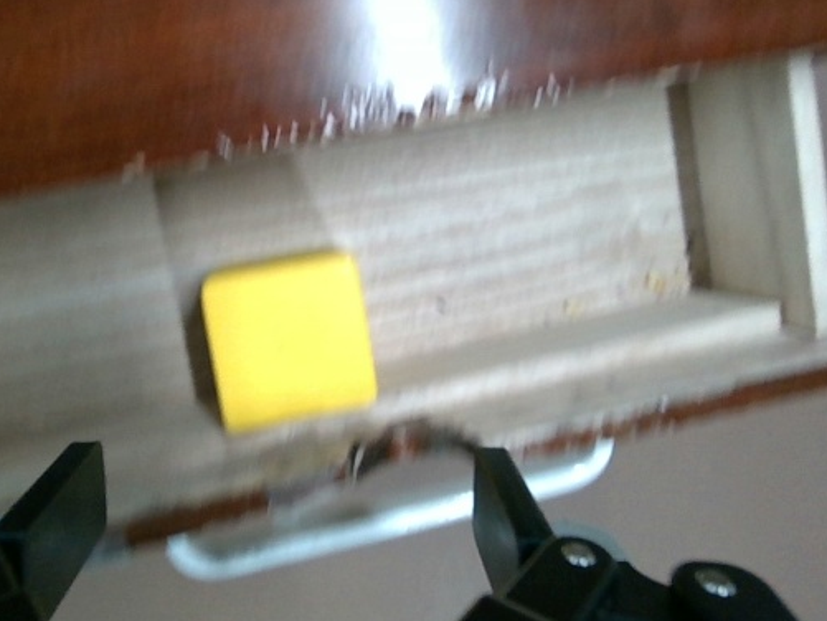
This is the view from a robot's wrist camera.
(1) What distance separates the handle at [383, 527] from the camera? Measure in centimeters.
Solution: Approximately 22.8 cm.
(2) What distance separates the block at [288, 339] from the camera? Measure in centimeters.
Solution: Approximately 20.1 cm.
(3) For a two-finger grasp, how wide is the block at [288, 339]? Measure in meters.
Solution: I'd put it at 0.050 m.
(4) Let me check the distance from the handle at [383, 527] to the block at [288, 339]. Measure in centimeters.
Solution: Close to 8.4 cm.
